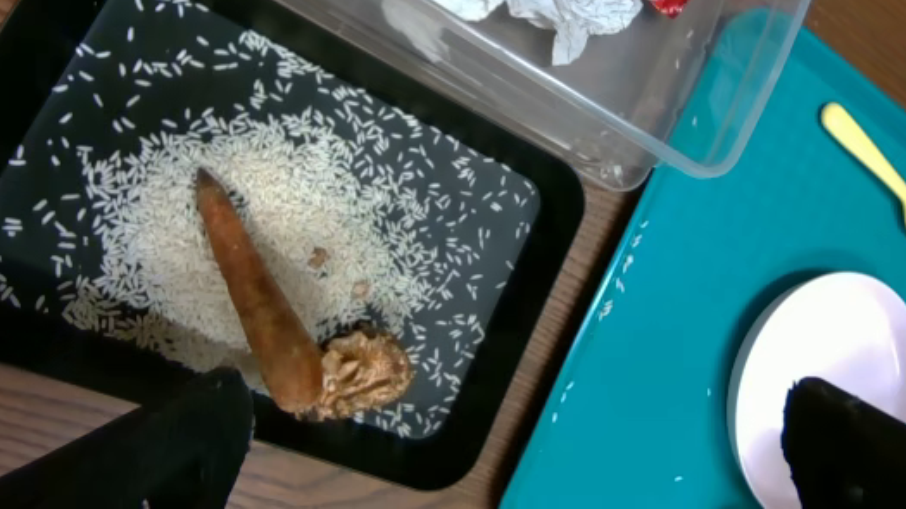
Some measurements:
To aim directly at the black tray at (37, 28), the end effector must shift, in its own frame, up.
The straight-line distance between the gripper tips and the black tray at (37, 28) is 27.9 cm.
